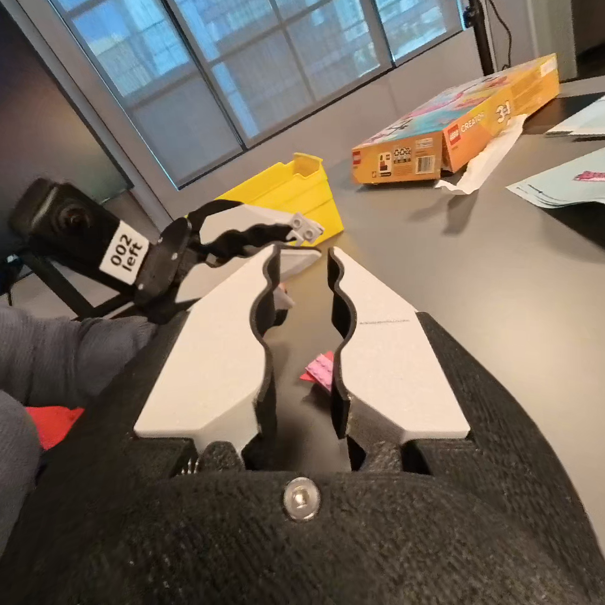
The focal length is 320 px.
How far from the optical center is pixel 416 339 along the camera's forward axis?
0.282 feet

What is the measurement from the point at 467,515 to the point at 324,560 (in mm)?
23

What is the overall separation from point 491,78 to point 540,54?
3295 mm

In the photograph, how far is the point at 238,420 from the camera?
0.232 feet

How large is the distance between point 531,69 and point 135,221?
111.00 inches

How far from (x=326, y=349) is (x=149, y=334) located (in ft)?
0.633

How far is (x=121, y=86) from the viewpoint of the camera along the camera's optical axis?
7.893 feet

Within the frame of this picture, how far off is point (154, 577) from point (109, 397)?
0.039m

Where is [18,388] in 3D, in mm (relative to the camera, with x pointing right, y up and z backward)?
(-285, -84, -330)

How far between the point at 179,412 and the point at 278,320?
0.706 feet

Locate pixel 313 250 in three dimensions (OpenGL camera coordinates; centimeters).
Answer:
(0.6, 2.7, -15.5)

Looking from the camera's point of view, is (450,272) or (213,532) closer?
(213,532)

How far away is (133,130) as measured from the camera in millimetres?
2510

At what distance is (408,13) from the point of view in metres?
2.577

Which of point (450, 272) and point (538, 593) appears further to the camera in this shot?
point (450, 272)

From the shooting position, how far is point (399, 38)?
2.645 meters

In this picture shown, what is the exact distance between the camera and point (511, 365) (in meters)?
0.181

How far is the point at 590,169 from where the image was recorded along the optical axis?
283mm

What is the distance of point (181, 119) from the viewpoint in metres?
2.591

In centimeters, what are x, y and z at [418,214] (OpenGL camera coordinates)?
(14.0, 10.8, -37.4)
